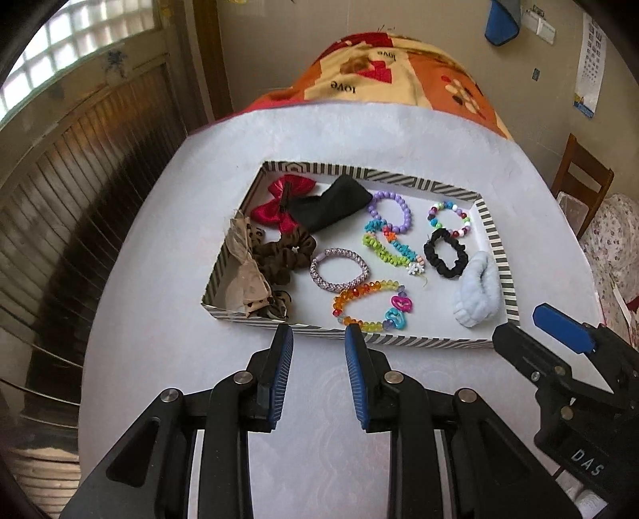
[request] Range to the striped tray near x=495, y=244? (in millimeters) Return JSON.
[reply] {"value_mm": 262}
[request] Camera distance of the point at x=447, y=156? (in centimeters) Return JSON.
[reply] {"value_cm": 36.9}
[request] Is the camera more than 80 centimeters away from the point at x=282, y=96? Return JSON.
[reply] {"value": false}
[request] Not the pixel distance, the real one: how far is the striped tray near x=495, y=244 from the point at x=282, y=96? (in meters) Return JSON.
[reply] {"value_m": 0.455}
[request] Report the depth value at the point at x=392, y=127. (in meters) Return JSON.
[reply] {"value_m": 0.372}
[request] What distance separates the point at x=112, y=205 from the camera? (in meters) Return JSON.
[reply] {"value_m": 0.339}
